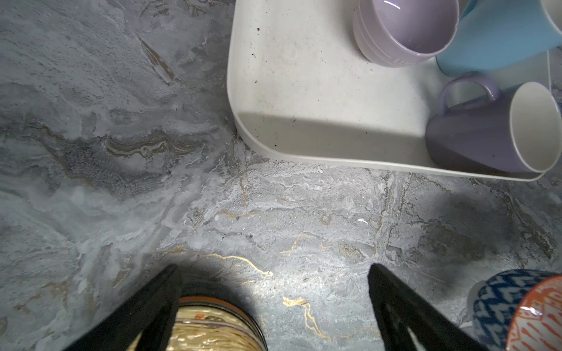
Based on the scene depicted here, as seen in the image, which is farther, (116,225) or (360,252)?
(360,252)

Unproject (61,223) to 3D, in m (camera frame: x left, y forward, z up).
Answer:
(0.191, 0.174, -0.048)

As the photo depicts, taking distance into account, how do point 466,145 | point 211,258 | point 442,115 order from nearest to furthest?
1. point 211,258
2. point 466,145
3. point 442,115

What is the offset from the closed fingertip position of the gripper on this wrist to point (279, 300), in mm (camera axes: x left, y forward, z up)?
(-4, 121, -87)

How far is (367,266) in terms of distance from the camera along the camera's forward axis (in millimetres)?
244

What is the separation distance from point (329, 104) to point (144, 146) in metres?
0.209

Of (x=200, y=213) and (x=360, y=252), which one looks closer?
(x=200, y=213)

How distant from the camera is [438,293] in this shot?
26.7cm

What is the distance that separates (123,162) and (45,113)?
0.246 ft

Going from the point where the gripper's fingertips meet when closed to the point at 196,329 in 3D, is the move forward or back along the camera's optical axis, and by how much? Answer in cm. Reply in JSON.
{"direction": "forward", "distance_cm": 7.0}

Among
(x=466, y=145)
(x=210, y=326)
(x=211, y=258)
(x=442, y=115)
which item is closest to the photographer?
(x=210, y=326)

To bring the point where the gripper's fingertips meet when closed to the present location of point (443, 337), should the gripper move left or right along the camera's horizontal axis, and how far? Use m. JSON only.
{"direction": "right", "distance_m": 0.048}

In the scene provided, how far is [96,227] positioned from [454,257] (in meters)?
0.433

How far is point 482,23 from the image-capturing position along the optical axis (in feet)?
0.746

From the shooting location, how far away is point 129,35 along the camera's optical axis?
19.7 cm

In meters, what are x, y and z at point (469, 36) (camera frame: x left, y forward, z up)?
(-0.239, 0.242, 0.148)

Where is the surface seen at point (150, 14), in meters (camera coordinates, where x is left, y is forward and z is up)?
(0.130, 0.203, 0.145)

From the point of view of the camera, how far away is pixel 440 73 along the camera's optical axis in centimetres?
29.3

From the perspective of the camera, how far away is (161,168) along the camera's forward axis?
0.196 metres

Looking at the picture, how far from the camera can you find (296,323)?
218 mm

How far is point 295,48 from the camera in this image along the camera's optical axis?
0.779 ft

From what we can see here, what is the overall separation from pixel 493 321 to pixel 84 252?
39.7 centimetres

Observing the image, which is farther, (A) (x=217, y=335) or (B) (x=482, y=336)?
(B) (x=482, y=336)

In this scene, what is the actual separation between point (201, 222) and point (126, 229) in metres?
0.067

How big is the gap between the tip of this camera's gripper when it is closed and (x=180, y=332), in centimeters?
12.9

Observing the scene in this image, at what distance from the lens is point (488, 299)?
21.1 cm

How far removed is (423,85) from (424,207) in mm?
162
